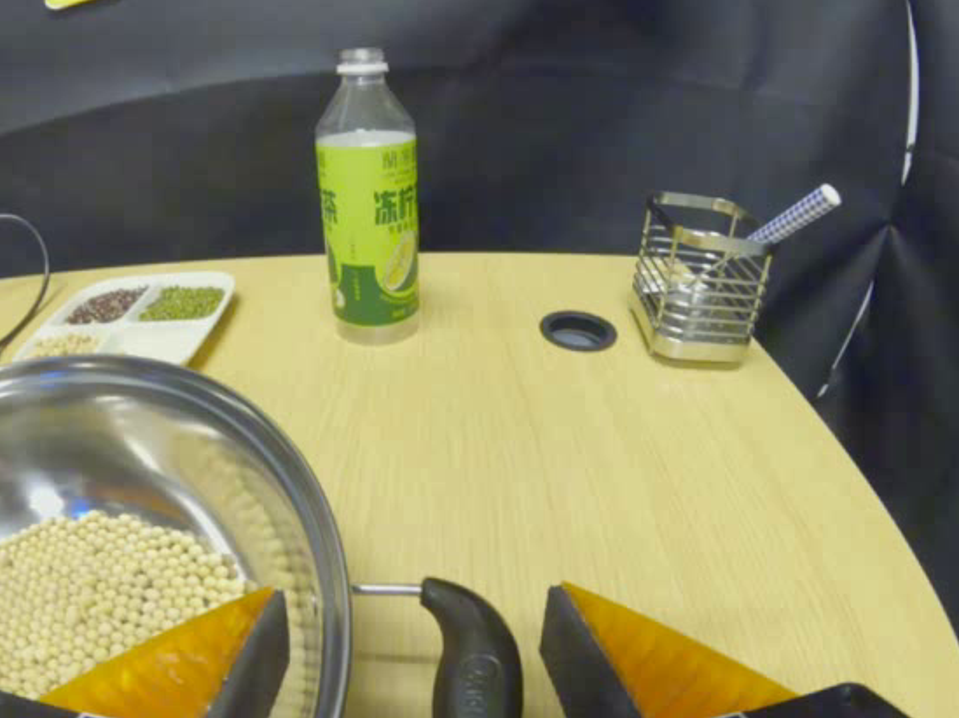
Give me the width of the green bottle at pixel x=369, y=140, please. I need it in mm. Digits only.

60

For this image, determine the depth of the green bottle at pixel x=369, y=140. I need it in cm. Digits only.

30.5

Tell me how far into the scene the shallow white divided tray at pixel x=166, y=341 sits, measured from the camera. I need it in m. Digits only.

0.373

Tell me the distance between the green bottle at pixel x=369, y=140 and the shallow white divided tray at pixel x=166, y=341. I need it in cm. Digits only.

20.8

